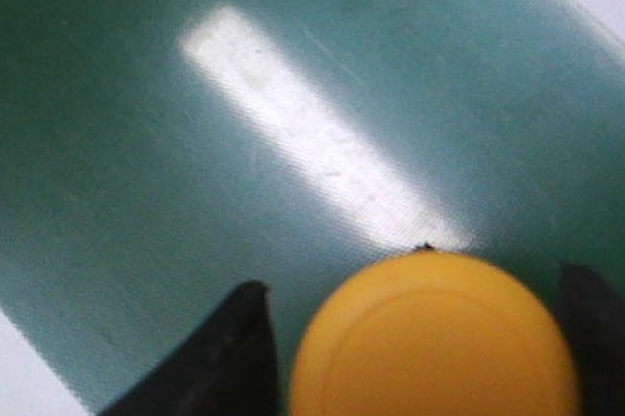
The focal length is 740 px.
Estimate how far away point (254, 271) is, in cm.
17.2
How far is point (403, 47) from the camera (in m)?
0.182
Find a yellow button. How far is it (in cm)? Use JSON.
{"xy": [436, 398], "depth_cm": 10.4}
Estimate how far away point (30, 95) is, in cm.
18.3
